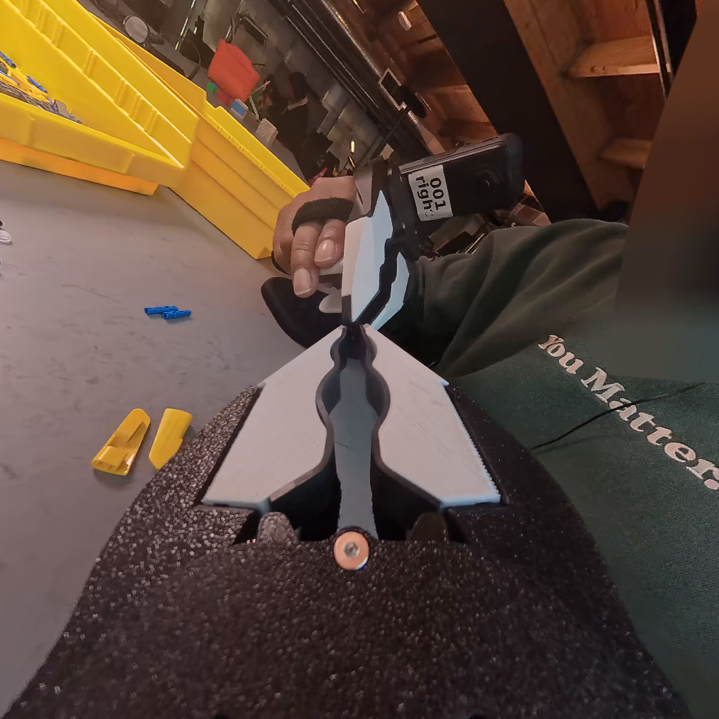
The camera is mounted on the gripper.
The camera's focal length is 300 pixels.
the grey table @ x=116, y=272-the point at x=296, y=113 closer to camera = the grey table @ x=116, y=272
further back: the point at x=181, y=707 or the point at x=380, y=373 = the point at x=380, y=373
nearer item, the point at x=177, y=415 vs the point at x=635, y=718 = the point at x=635, y=718
